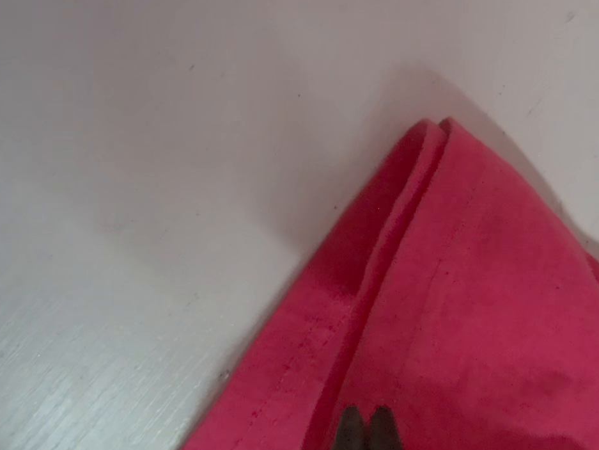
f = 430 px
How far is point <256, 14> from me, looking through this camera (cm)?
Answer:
13.0
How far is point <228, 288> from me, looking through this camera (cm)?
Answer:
14.0
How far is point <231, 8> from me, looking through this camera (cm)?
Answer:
12.9
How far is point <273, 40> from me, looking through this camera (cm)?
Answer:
13.2
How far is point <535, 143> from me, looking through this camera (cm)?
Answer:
14.6
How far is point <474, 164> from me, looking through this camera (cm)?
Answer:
13.3
